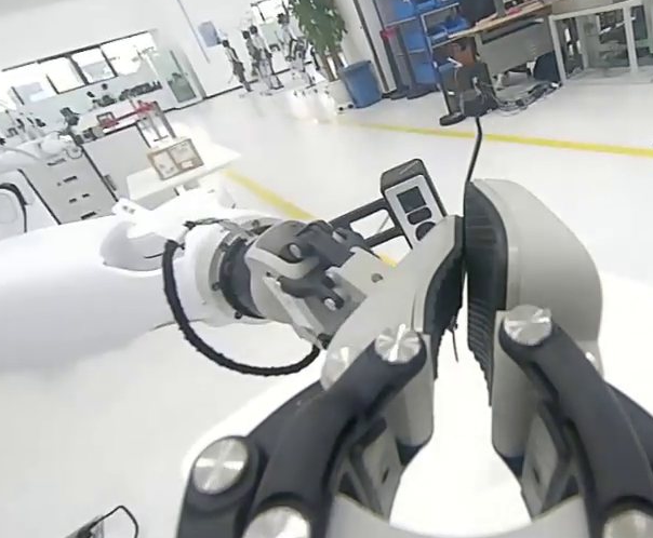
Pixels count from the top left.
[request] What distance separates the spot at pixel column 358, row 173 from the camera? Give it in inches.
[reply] 142.5 in
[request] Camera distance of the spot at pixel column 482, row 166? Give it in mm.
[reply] 2920 mm
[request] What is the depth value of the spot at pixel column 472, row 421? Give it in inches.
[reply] 21.8 in
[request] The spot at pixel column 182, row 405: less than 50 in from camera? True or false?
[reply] false
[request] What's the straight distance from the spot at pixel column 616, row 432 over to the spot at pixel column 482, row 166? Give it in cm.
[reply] 309.0 cm
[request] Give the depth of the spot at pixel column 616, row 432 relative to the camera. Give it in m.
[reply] 0.066 m
